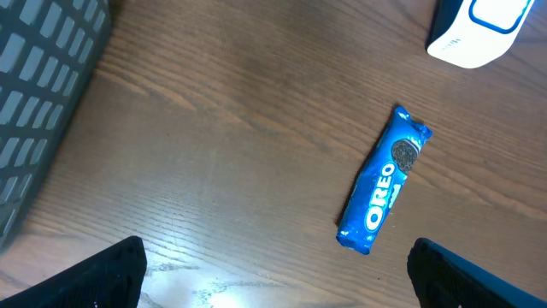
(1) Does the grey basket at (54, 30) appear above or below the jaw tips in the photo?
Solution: above
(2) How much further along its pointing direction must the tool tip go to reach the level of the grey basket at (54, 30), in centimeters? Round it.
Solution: 17
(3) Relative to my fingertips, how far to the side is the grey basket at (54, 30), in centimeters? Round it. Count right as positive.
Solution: -17
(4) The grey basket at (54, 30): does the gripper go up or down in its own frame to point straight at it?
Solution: up
